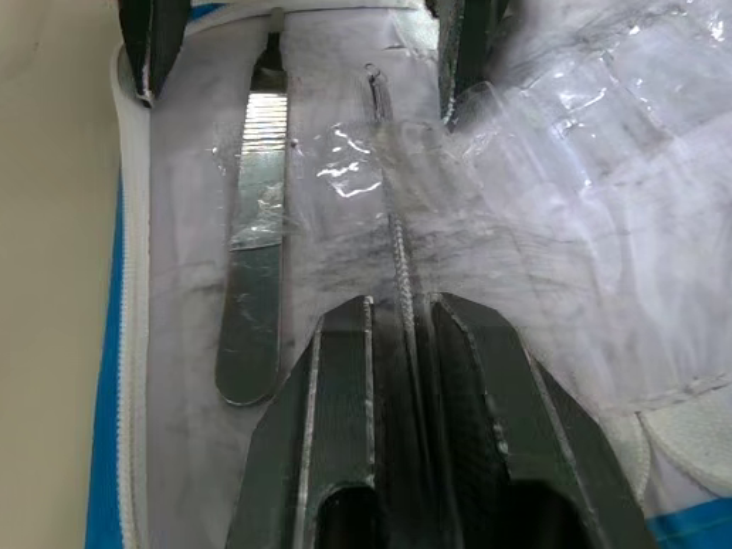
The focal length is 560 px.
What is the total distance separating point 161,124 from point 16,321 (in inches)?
2.21

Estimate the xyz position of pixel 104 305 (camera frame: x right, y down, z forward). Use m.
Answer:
(-0.054, 0.006, 0.113)

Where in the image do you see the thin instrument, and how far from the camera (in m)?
(396,247), 0.111 m

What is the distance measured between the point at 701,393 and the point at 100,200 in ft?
0.422

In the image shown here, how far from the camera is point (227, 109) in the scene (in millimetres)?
137

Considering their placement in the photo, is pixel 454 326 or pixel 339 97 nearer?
pixel 454 326

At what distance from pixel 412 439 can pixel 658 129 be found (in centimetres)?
8.3

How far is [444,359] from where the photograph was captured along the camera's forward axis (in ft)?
0.293

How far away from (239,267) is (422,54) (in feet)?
0.265

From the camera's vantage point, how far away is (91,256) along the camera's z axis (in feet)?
0.392

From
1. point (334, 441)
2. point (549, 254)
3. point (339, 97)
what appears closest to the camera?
point (334, 441)

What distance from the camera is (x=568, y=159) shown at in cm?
12.0

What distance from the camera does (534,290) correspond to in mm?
105

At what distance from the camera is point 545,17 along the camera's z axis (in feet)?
0.471

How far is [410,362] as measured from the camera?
97 mm

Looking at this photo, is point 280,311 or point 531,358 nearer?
point 531,358

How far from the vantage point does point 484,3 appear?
129 mm

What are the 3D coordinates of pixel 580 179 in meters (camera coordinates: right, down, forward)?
(0.045, -0.020, 0.117)
